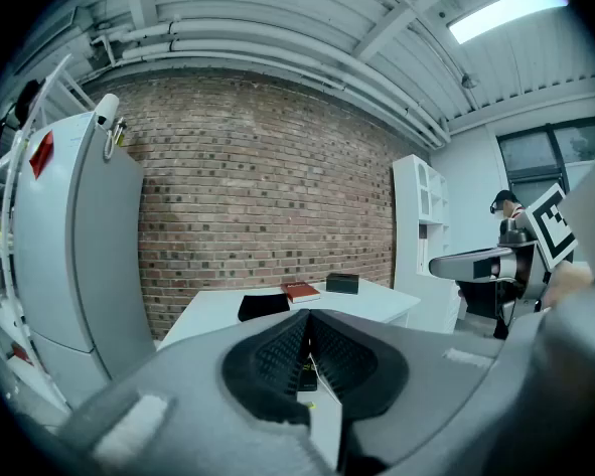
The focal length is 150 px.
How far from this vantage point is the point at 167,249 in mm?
790

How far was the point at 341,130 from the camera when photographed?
47.06 inches

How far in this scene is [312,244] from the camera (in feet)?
3.689

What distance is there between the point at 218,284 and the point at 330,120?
5.261 ft

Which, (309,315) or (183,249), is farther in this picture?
(183,249)

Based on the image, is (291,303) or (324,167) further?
(324,167)

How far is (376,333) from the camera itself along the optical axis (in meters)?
0.062

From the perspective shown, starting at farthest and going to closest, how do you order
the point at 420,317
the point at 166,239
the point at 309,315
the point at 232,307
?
the point at 420,317 → the point at 166,239 → the point at 232,307 → the point at 309,315

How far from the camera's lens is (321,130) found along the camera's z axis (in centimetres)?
112.5

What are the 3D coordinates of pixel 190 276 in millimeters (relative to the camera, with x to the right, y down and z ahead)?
(-673, 240, 844)

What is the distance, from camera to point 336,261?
3.946 feet

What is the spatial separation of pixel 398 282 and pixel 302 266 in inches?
41.29

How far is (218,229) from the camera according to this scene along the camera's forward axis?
902mm

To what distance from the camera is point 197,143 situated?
2.689 feet

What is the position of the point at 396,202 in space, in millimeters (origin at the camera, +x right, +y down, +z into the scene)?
(1011, -365, 1367)

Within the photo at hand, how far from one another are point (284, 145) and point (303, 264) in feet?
2.932

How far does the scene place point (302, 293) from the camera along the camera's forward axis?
2.735 feet

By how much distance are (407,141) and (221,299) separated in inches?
105.39

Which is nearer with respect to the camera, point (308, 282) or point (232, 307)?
point (232, 307)

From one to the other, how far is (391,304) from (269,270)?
77.4 cm

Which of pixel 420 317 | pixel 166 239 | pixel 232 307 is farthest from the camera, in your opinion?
pixel 420 317

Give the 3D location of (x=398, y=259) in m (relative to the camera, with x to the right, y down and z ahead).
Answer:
(1.020, 0.218, 1.358)

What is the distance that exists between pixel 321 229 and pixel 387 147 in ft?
4.279
